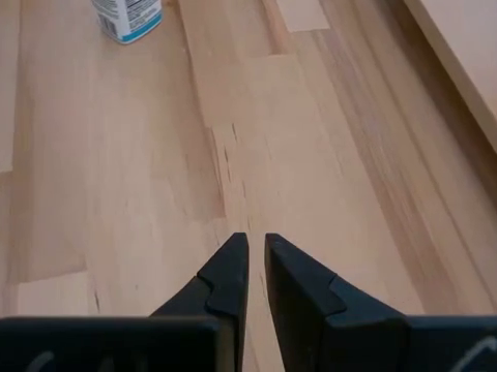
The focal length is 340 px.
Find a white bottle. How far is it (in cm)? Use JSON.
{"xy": [129, 17], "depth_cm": 26.5}
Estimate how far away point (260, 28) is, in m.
0.306
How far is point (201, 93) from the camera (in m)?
0.270
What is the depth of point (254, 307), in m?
0.207
